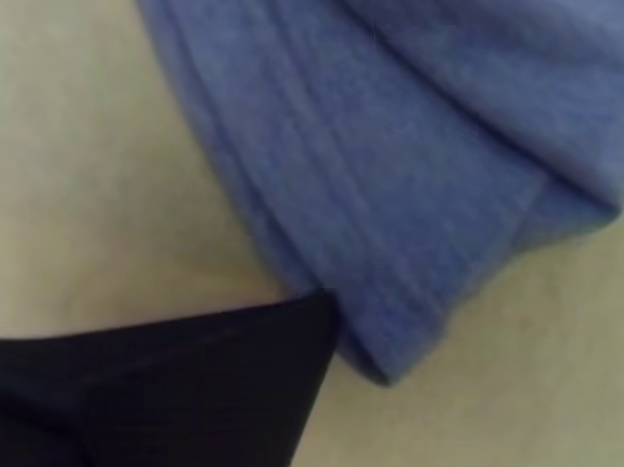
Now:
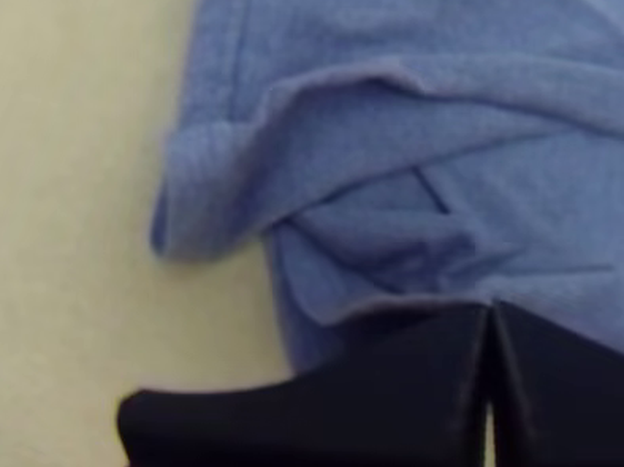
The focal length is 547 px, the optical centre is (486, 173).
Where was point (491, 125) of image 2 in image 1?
out of view
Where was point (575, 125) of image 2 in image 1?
out of view
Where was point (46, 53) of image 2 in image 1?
out of view
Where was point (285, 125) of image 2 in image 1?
out of view
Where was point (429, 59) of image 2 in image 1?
out of view
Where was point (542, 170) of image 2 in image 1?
out of view
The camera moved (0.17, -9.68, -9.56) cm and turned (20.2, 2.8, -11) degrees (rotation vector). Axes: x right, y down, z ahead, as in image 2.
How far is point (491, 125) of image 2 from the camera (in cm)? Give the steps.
Same point in image 1: out of view, so can't triangulate
Estimated depth ≈ 23.8 cm
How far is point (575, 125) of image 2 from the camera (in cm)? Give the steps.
Same point in image 1: out of view, so can't triangulate
Estimated depth ≈ 26.8 cm
